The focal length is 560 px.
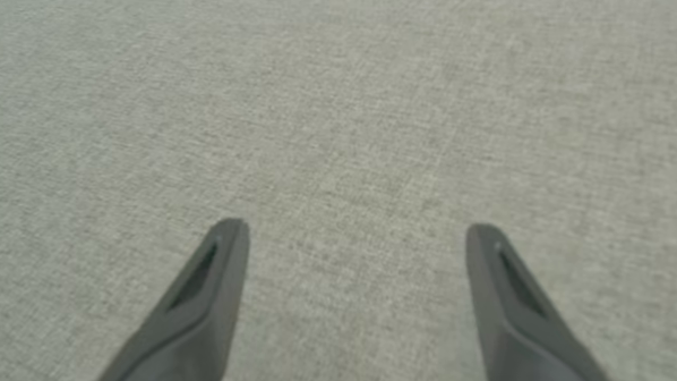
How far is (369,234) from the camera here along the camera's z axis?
14.0 cm

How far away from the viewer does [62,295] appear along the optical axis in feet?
0.475

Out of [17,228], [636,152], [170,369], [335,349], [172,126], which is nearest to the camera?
[170,369]

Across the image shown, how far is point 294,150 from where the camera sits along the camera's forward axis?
0.168 meters

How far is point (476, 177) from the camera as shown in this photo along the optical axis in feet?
0.484

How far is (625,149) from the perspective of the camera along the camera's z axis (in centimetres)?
14.6

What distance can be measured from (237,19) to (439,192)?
13.8cm

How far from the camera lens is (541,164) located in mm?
147

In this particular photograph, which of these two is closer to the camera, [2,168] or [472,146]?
[472,146]

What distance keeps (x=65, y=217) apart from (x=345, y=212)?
8.5 cm

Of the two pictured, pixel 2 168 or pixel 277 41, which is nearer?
pixel 2 168

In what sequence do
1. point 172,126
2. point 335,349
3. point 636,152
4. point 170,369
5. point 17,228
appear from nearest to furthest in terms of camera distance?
1. point 170,369
2. point 335,349
3. point 636,152
4. point 17,228
5. point 172,126

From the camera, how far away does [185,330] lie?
0.080 m

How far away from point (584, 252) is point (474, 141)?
4.7 cm

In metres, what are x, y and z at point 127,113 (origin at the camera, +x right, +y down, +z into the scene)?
(-0.074, -0.027, 0.199)

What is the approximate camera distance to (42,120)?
20.5cm

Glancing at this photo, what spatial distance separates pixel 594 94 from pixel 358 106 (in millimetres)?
73

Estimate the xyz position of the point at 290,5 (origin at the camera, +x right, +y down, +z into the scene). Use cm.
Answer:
(-2.1, -8.1, 24.4)

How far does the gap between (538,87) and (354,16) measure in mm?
87

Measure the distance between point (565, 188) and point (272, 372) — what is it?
0.085 metres

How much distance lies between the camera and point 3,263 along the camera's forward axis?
157 mm

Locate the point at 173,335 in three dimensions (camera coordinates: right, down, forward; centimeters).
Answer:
(-2.3, 2.0, 7.9)

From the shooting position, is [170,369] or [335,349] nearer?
[170,369]
